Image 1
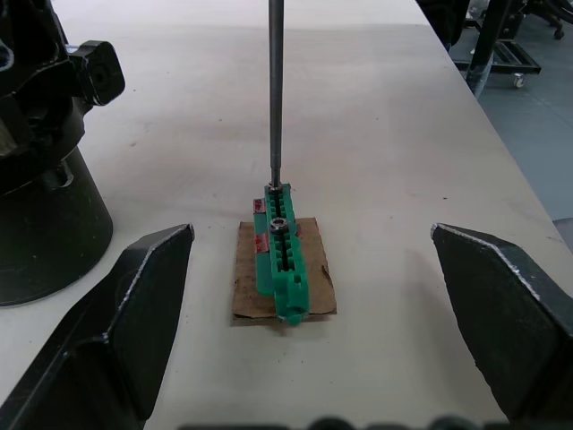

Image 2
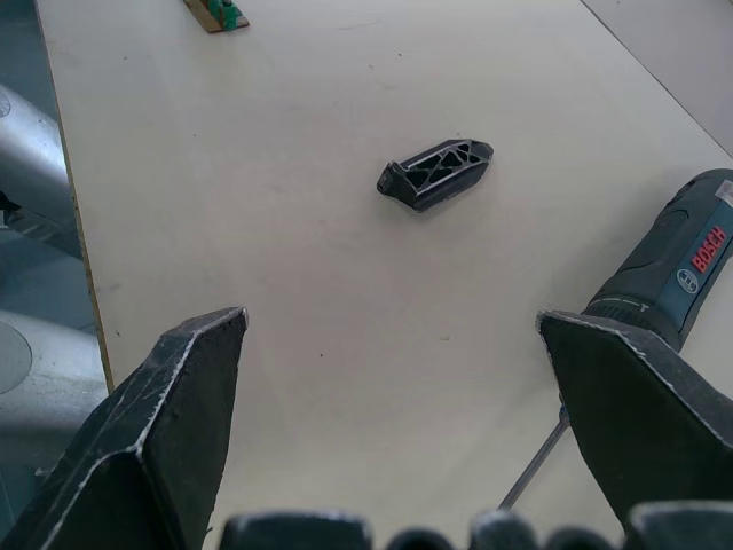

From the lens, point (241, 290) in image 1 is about 99 millimeters away.
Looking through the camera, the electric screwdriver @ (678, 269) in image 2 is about 206 millimeters away.
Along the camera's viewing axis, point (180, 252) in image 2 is 178 millimeters out.
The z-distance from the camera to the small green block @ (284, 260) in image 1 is 95 millimeters.
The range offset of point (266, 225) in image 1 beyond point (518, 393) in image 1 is 40 millimeters.
